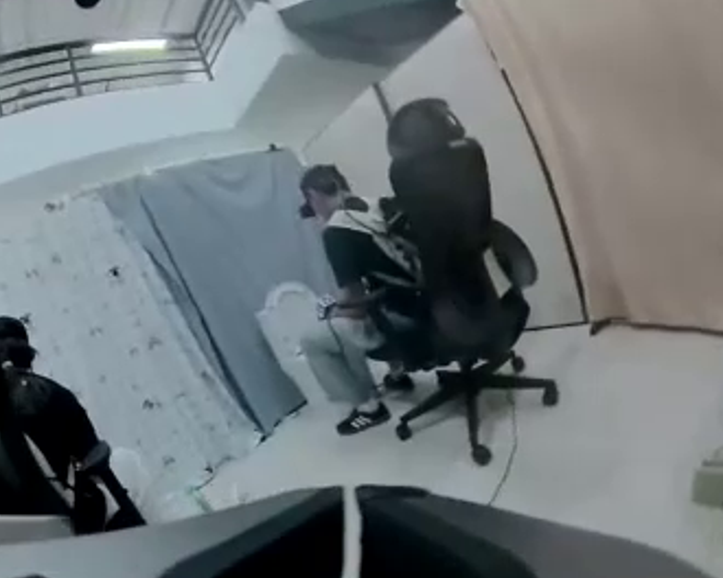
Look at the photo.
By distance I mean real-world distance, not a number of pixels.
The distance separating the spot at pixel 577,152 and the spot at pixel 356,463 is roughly 5.3 ft.
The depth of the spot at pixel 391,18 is 8.6 ft.
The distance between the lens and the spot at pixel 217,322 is 6.1 ft.
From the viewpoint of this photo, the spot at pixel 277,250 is 7.2 ft away.
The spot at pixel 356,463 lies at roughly 4.3 ft from the camera.
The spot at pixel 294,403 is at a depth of 6.7 ft.
